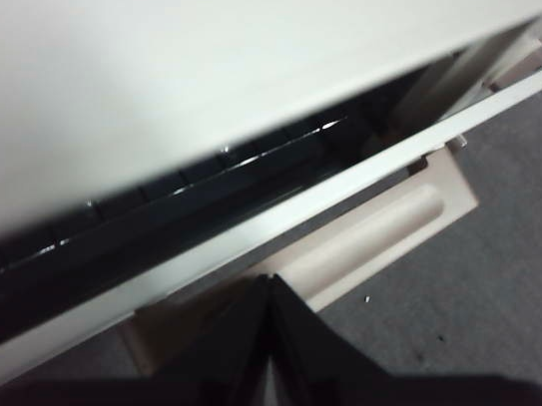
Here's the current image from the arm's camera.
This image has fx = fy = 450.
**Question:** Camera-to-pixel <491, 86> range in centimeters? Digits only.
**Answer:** 25.5

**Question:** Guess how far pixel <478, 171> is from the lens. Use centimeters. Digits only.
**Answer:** 40.8

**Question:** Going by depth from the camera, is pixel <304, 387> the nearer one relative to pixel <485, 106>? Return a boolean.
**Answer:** true

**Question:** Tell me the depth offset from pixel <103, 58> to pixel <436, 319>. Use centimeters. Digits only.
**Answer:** 20.7

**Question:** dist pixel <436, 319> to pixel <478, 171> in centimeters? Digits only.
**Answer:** 14.7

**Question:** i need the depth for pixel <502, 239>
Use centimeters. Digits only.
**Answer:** 38.5

